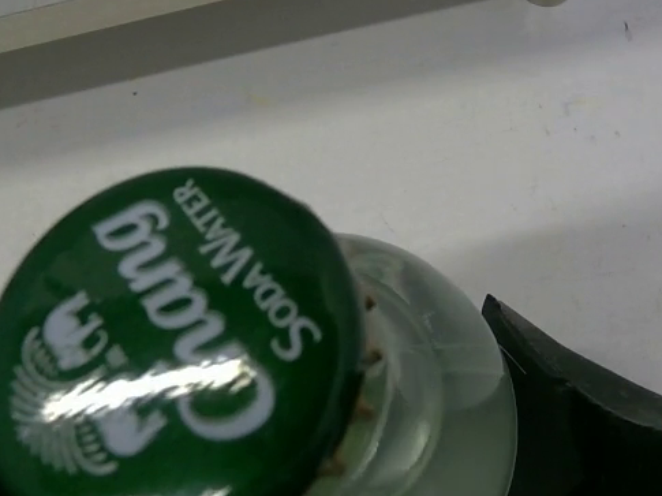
Between the spot at pixel x=445, y=28 and the spot at pixel x=557, y=360, which is further from where the shot was taken? Answer in a sentence. Answer: The spot at pixel x=445, y=28 is the farther one.
I'd like to know which is nearer the camera: the spot at pixel x=550, y=299 or the spot at pixel x=296, y=156. Answer in a sentence. Answer: The spot at pixel x=550, y=299 sits closer.
What depth would a depth sensor at the camera report for the spot at pixel x=494, y=59 (meters)? Tell me briefly. Answer: Approximately 0.239 m.
Please compare the spot at pixel x=366, y=485 and the spot at pixel x=594, y=8 and say which is nearer to the camera. Tell me briefly. Answer: The spot at pixel x=366, y=485, by the look of it.
